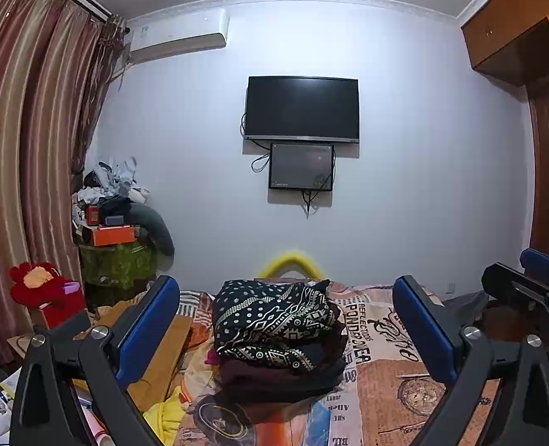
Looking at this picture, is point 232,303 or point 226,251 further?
point 226,251

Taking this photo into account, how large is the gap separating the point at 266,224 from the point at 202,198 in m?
0.472

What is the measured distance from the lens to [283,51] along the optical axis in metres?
1.476

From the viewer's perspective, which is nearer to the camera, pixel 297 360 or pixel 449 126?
pixel 297 360

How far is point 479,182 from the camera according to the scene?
4.761 ft

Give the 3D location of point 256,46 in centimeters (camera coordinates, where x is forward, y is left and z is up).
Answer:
(149.0, 13.9, 123.6)

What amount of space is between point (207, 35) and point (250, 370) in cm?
190.9

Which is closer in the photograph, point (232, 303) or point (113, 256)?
point (232, 303)

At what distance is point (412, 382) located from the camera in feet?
1.444

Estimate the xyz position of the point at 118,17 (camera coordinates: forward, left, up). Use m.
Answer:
(1.382, 1.428, 1.772)

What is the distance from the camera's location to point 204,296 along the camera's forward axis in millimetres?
1149

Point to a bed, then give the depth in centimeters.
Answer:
[402, 391], 41.5 centimeters

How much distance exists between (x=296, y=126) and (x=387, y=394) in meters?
1.442

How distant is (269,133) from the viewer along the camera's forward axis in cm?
150.7

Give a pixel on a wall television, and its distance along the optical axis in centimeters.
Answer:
[301,109], 146.8 centimeters

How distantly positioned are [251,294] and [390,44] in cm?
189.3

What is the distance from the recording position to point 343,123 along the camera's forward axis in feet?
4.764

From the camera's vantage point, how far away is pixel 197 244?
1.719 meters

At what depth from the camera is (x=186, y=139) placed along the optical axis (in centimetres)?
163.3
